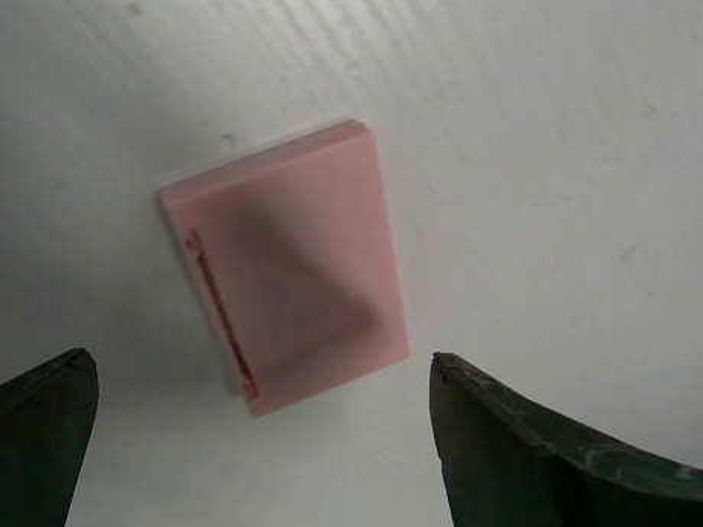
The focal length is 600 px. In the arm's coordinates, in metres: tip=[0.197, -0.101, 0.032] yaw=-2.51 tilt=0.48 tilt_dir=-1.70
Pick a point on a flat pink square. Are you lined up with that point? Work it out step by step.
Flat pink square: pixel (291, 269)
Where the gripper would land: (245, 336)
Error right in the picture ≈ 0.012 m
Error up in the picture ≈ 0.018 m
Picture right, in the arm's axes = (cos(yaw), sin(yaw)) = (cos(-2.51), sin(-2.51)) = (-0.807, -0.590)
Picture up, in the arm's axes = (-sin(yaw), cos(yaw)) = (0.590, -0.807)
Move = error right · picture right + error up · picture up = 0.012 · (-0.807, -0.590) + 0.018 · (0.590, -0.807) = (0.001, -0.022) m
New position = tip + move = (0.197, -0.101) + (0.001, -0.022) = (0.198, -0.123) m
Distance to move = √(0.001² + (-0.022)²) = 0.022 m
Lined up (within 0.02 m)? 0.022 ≥ 0.02, so no
